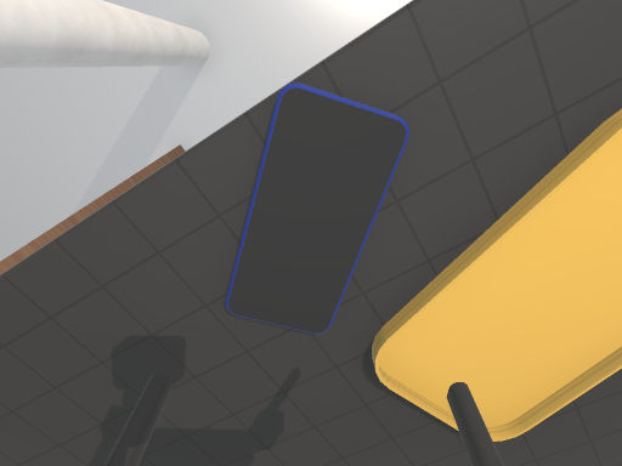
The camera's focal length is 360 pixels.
- dist the tray located at (522, 302) to the phone located at (312, 206) (cm): 16
- the surface at (47, 388) to the surface at (97, 313) dist (cm): 9
- closer to camera (the tray located at (522, 302) vs the phone located at (312, 206)): phone
- the surface at (47, 388) depth from viewpoint (cm): 27
- the surface at (154, 137) range from camera (cm): 111
- the surface at (162, 89) depth (cm): 105
